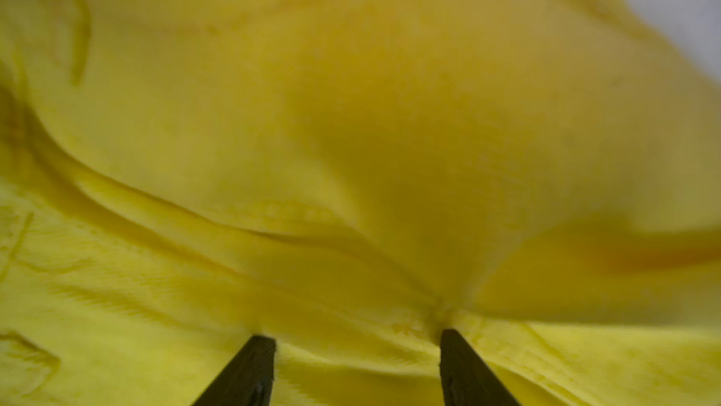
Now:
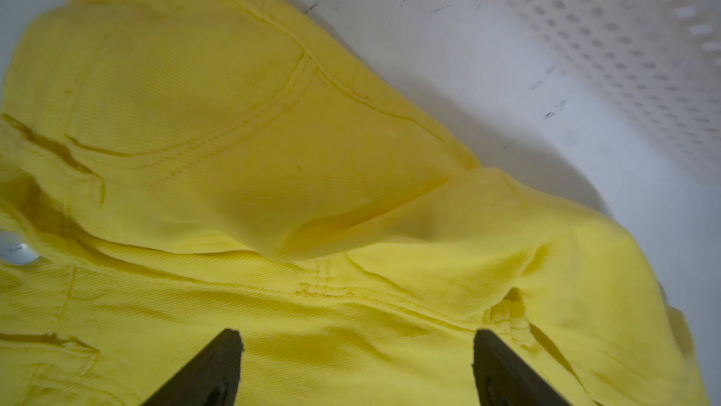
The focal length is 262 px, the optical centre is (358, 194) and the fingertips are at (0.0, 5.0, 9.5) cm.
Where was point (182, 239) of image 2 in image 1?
[239, 202]
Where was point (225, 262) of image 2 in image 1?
[301, 256]
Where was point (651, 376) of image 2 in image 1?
out of view
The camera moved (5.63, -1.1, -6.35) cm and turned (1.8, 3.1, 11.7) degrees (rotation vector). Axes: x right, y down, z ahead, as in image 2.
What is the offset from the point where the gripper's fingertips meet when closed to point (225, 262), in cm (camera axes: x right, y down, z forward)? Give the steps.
Match in image 1: (301, 256)
Lens distortion: small
With the camera's turn undone = (301, 256) rotated by (-1.8, -3.1, -11.7) degrees = (300, 277)
Shift in x = 300 - 225 = 75 px
Pixels from centre = 300 - 358 = -58 px
Depth = (focal length * move right - pixels from centre * move ahead) / shift = (262 * 5.63 - (-58) * (-6.35)) / 75 = (1475.06 - 368.3) / 75 = 1106.76 / 75 = 14.8 cm
Right of the camera ≈ -7.5 cm
Down from the camera ≈ 3.6 cm
From the fingertips = (right, down, depth) - fingertips = (-7.5, 3.6, 14.8) - (0.0, 5.0, 9.5) = (-7.5, -1.4, 5.3) cm
Between the fingers? no
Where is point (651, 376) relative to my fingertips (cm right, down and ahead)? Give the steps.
Match in image 1: out of view, so can't triangulate
Estimated depth ≈ 18.7 cm
Right of the camera ≈ 21.0 cm
Down from the camera ≈ 12.2 cm
From the fingertips = (right, down, depth) - fingertips = (21.0, 12.2, 18.7) - (0.0, 5.0, 9.5) = (21.0, 7.2, 9.2) cm
Between the fingers? no
